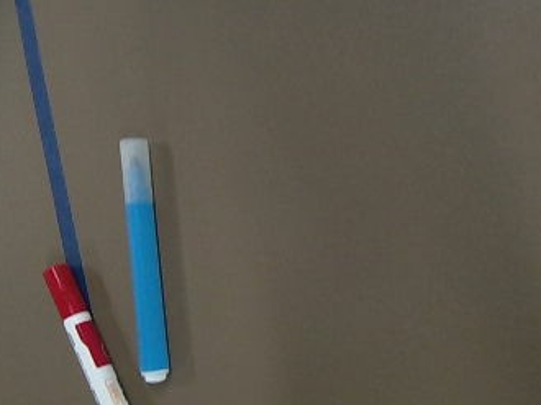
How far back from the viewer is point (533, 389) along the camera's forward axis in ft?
1.118

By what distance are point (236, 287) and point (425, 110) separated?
0.132m

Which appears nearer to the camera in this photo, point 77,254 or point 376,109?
point 376,109

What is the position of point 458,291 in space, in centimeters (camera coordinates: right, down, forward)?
(9.0, 4.2, 35.7)

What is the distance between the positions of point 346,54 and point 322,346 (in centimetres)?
14.8

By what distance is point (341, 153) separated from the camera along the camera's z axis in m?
0.383

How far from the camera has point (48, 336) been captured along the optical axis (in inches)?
17.21

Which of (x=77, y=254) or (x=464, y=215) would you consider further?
(x=77, y=254)

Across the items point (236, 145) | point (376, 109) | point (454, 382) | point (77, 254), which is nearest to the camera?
point (454, 382)

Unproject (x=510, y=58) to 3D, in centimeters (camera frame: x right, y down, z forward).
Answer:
(11.3, -6.8, 35.7)

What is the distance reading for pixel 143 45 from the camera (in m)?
0.429

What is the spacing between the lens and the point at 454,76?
1.200ft

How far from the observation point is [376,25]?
0.382 m

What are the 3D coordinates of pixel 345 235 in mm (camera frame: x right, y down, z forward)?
(38, 17, 379)

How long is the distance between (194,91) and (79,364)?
0.167m

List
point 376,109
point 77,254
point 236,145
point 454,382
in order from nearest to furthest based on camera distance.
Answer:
point 454,382 → point 376,109 → point 236,145 → point 77,254

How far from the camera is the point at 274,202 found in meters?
0.394

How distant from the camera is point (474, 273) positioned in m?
0.355

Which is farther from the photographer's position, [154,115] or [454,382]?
[154,115]

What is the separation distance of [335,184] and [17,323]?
207 mm

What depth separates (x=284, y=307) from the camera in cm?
38.8

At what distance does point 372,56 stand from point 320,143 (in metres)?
0.050

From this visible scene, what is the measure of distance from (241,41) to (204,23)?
2.5 cm
